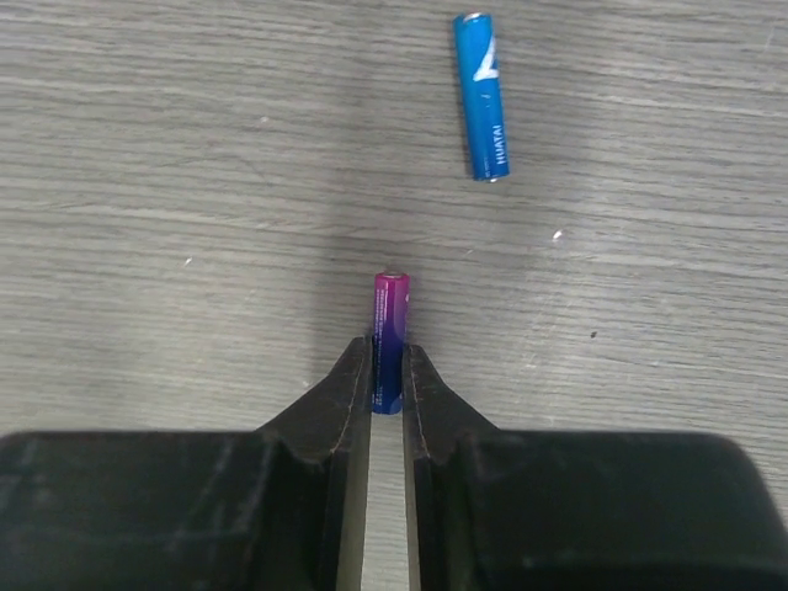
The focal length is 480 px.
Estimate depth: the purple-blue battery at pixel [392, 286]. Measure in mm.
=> Roughly 139 millimetres
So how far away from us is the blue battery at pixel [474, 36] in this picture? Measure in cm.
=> Roughly 12.3 centimetres
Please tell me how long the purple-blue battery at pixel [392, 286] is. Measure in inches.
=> Roughly 1.7 inches
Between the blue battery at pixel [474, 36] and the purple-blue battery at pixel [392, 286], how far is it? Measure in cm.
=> Roughly 6.9 centimetres
